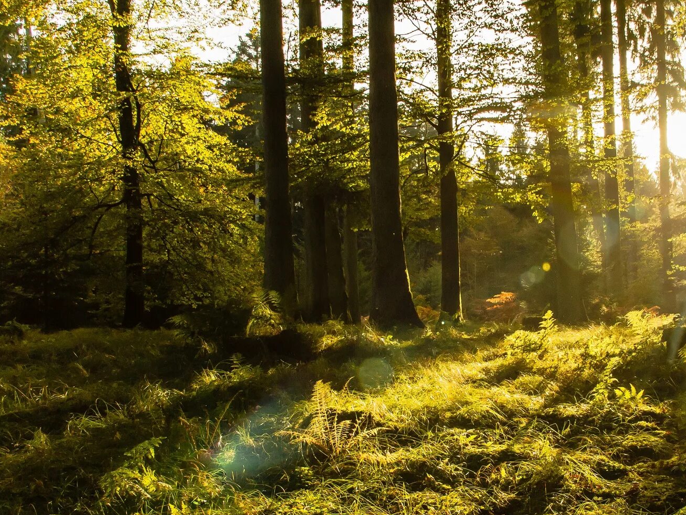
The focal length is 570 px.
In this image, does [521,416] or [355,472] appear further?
[521,416]

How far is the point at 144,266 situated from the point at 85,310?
2.85 metres

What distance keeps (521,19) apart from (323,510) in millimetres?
12250

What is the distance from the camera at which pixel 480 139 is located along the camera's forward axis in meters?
12.7

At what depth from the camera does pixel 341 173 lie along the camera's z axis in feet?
41.2

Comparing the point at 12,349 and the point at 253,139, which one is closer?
the point at 12,349

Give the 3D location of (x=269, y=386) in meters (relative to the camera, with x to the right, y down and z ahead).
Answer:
(-0.65, 1.19, 5.36)

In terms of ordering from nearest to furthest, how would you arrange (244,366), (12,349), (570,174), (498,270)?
(244,366) < (12,349) < (570,174) < (498,270)

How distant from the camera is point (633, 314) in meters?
7.39

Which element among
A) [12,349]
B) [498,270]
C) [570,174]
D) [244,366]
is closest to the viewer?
[244,366]

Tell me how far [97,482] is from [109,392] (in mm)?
1892

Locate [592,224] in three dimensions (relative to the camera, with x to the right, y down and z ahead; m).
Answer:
(12.95, -1.74, 28.32)

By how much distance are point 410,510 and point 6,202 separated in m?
15.5

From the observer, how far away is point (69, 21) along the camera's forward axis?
12.5 metres

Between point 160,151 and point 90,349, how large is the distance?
6.58 meters

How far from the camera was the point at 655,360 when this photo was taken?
515 centimetres

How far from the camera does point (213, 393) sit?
513 cm

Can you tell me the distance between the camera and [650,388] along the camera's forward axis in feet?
15.2

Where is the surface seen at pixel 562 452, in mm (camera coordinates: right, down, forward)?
(1434, 1272, 3539)

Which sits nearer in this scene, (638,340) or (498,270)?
(638,340)

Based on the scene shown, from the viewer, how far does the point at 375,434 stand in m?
4.08

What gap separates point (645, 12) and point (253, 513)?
21504 mm

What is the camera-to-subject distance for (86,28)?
1191cm
